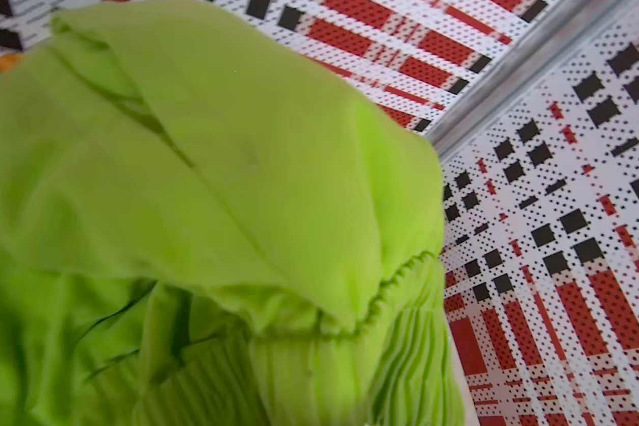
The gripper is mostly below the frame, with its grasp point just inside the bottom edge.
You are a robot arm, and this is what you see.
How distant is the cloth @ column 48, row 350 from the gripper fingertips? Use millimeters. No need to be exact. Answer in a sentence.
The cloth @ column 48, row 350 lies roughly 108 mm from the fingertips.

